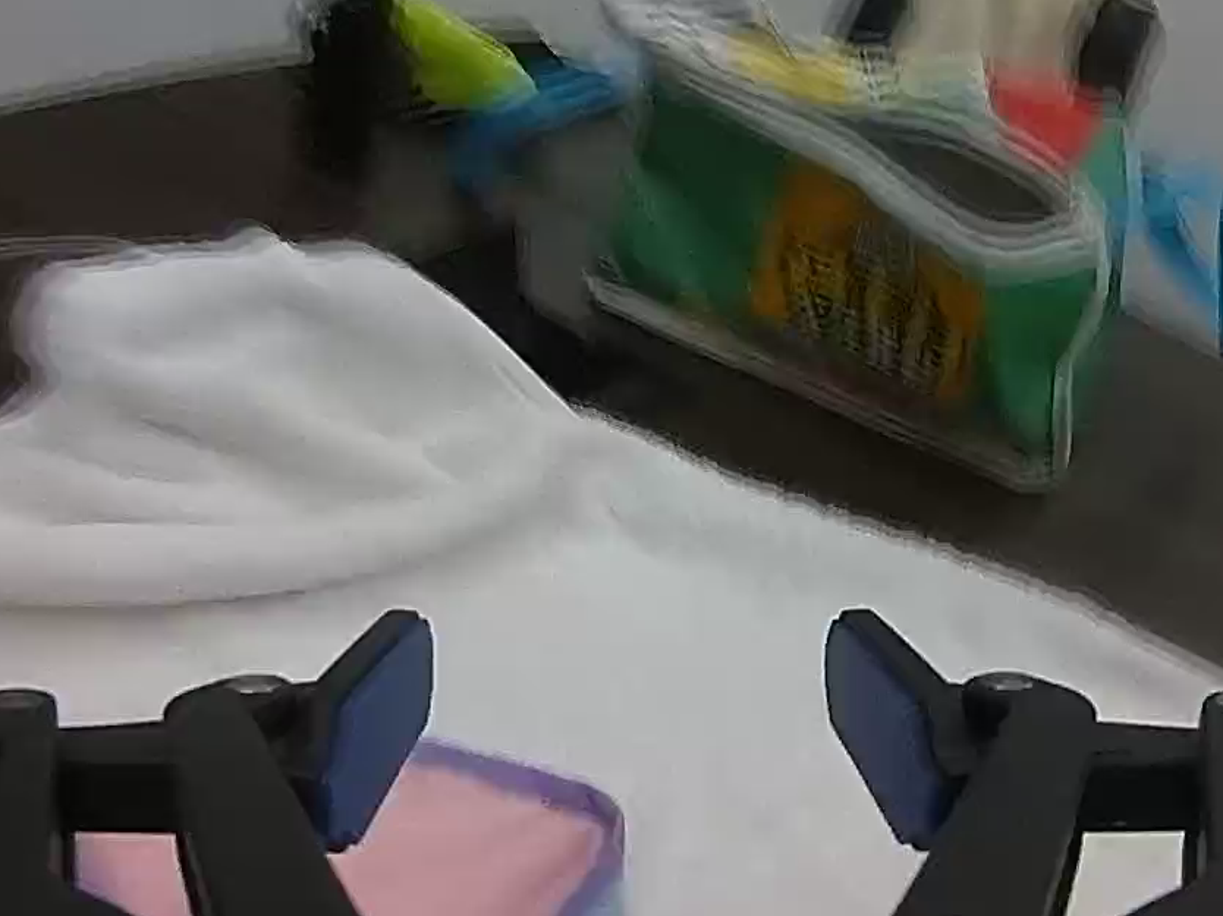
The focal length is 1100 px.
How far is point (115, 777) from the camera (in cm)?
7.9
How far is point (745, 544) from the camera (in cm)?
42.7
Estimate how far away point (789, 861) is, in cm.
30.4
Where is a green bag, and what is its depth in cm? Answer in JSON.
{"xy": [865, 246], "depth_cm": 53.5}
